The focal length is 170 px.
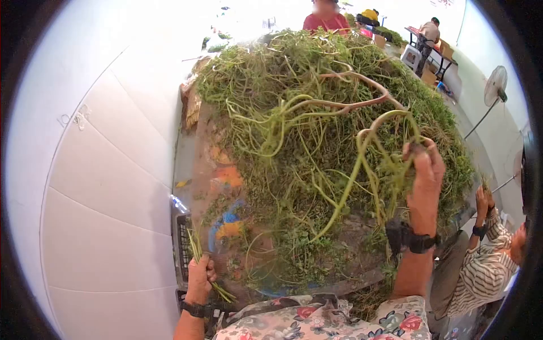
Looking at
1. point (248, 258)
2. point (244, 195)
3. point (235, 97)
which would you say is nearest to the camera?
point (248, 258)

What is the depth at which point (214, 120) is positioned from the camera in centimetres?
61.7

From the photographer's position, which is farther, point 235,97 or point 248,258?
point 235,97

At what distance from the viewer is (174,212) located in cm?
125.0

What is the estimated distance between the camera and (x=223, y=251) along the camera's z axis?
1.399 feet

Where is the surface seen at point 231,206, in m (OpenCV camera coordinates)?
(-0.109, 0.087, 0.477)

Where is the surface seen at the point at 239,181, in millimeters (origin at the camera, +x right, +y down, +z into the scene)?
(-91, 19, 509)

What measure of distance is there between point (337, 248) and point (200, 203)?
412 millimetres

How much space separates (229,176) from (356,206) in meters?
0.380

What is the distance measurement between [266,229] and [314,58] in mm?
456

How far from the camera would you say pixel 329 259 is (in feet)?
1.308

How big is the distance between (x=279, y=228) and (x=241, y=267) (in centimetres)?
14.4

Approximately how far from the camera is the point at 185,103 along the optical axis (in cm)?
174.8

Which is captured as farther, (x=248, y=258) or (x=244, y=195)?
(x=244, y=195)

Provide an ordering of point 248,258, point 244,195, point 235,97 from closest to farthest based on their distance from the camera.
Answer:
point 248,258, point 244,195, point 235,97

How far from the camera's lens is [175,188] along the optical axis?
1338mm

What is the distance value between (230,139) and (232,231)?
0.304 m

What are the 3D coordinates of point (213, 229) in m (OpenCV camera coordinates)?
(-0.160, 0.152, 0.450)

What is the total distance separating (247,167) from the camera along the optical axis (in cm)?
51.6

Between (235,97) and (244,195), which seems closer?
(244,195)

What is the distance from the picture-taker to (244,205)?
476 mm

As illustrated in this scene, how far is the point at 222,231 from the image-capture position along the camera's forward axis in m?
0.448

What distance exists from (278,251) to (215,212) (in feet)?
0.677
